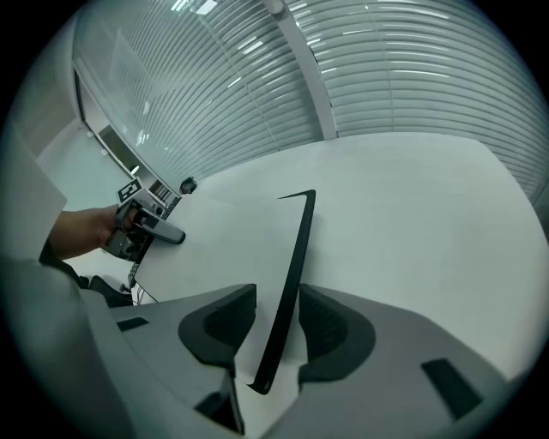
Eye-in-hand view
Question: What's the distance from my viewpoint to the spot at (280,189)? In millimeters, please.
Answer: It's about 252 millimeters away.

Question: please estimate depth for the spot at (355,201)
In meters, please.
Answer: The depth is 0.161 meters.

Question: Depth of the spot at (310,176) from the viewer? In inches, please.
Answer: 9.2 inches or so.

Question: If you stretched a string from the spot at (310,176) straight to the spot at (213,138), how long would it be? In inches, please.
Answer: Somewhere around 17.1 inches.

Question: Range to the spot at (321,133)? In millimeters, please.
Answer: The camera is 317 millimeters from the spot at (321,133).

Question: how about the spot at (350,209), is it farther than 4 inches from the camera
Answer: Yep

